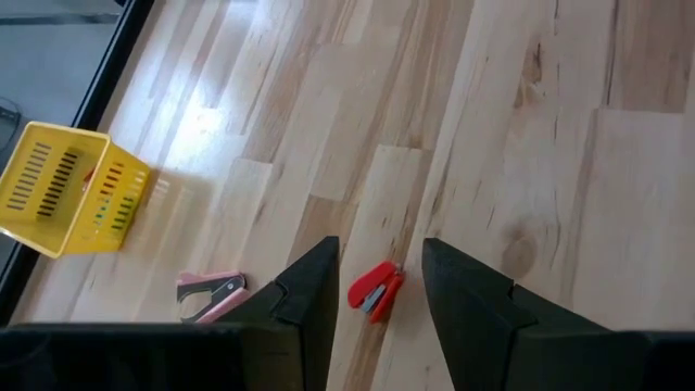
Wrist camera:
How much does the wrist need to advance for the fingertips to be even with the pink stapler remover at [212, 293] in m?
0.134 metres
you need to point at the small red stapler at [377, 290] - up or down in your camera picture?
down
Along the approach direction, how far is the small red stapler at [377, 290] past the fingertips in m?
0.093 metres
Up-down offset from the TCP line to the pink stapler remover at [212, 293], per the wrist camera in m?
0.106 metres down
